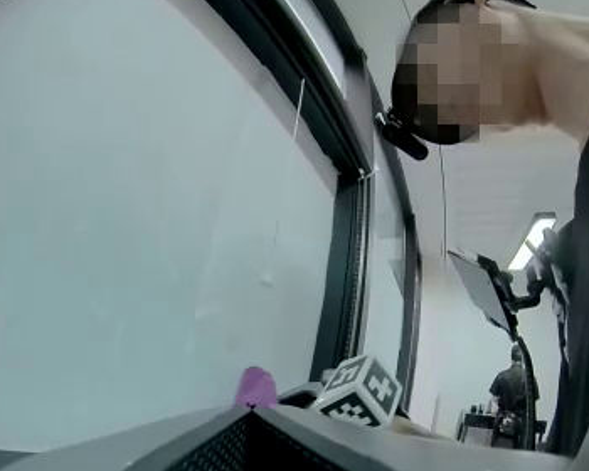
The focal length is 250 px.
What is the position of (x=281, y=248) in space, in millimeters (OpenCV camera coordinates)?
(-25, 25, 522)

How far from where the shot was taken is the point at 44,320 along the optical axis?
15.6cm

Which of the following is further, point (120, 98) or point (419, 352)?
point (419, 352)

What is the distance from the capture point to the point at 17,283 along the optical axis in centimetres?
14.1

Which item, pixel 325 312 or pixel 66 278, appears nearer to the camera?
pixel 66 278

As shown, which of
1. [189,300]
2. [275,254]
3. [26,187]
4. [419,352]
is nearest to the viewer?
[26,187]

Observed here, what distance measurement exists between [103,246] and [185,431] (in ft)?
0.776

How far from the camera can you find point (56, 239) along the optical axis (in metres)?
0.180

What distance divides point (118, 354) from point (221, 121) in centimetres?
38.0

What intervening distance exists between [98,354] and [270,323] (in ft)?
1.041

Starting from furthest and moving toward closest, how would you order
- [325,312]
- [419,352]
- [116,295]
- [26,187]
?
[419,352]
[325,312]
[116,295]
[26,187]

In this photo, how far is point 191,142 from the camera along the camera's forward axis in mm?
348

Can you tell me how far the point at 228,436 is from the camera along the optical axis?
0.071 meters

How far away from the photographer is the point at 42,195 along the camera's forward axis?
17.3cm

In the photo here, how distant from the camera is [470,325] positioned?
243.5 cm

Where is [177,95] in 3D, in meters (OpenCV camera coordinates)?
(-0.160, -0.212, 0.334)

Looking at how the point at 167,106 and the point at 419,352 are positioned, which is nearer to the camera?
the point at 167,106

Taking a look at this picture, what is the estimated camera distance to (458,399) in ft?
7.028

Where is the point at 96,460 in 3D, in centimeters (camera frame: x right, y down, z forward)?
(-5.2, 5.9, 3.8)

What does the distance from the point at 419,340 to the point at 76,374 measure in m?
3.043

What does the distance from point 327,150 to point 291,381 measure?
1.995 feet

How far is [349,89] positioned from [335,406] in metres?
1.131

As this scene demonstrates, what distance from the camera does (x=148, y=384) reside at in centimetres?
23.6
